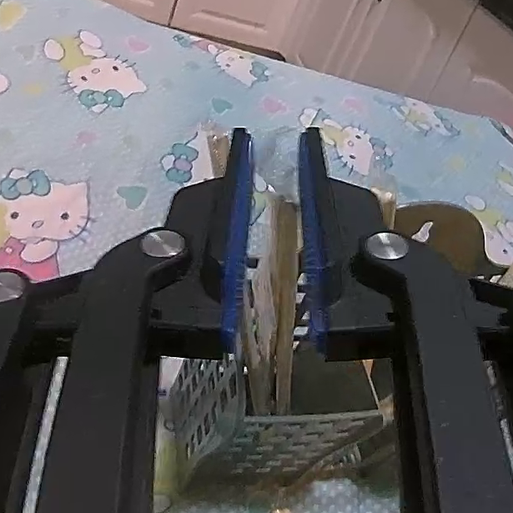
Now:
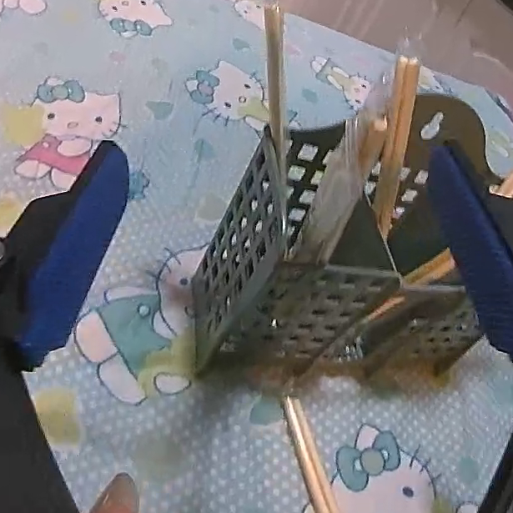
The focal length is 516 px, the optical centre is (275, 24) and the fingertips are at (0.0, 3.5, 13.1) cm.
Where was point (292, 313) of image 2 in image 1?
[269, 445]
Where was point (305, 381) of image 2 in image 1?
[296, 489]
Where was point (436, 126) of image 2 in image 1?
[426, 233]
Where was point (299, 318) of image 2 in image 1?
[278, 448]
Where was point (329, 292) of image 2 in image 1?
[305, 431]
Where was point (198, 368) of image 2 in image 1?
[181, 486]
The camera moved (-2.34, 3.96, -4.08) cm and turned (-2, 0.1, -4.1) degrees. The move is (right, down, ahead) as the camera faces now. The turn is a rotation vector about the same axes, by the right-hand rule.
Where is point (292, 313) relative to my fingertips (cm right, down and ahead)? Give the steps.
In image 1: (269, 445)
Lens distortion: too large to triangulate
Depth by eye: about 20.8 cm
Right of the camera: about 0.8 cm
Down from the camera: about 13.2 cm
From the fingertips = (right, down, depth) - fingertips = (0.8, 13.2, 20.8) - (0.0, 3.5, 13.1) = (0.8, 9.7, 7.7) cm
Would the fingertips close on that exact spot? no
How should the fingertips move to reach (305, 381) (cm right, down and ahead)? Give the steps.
In image 1: (296, 489)
Lens distortion: too large to triangulate
Depth by eye: about 23.9 cm
Right of the camera: about 1.7 cm
Down from the camera: about 20.2 cm
From the fingertips = (right, down, depth) - fingertips = (1.7, 20.2, 23.9) - (0.0, 3.5, 13.1) = (1.7, 16.7, 10.8) cm
Would the fingertips close on that exact spot? no
